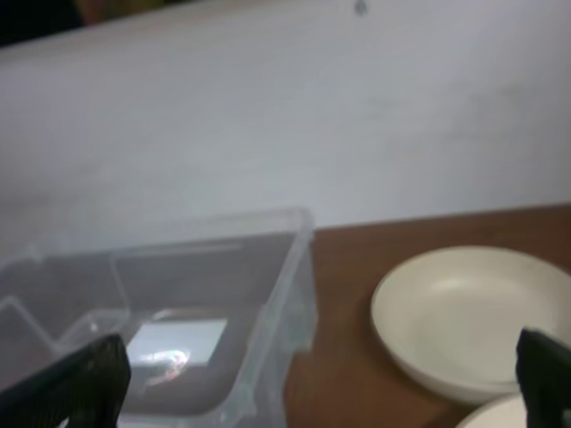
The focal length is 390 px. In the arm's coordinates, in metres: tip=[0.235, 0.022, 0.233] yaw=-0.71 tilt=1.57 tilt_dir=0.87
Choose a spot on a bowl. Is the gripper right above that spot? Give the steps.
Bowl: pixel (457, 301)
Where the gripper would land: below the picture
Offset right in the picture ≈ 0.125 m
Offset up in the picture ≈ 0.296 m
Picture right, in the arm's axes = (cos(yaw), sin(yaw)) = (cos(-0.71), sin(-0.71)) = (0.758, -0.652)
Picture up, in the arm's axes = (-sin(yaw), cos(yaw)) = (0.652, 0.758)
Move = offset right × picture right + offset up × picture up = 0.125 × (0.758, -0.652) + 0.296 × (0.652, 0.758) = (0.288, 0.143) m
New position = tip + move = (0.235, 0.022) + (0.288, 0.143) = (0.523, 0.165) m
Distance to move = √(0.288² + 0.143²) = 0.322 m
Lined up (within 0.02 m)? 0.322 ≥ 0.02, so no
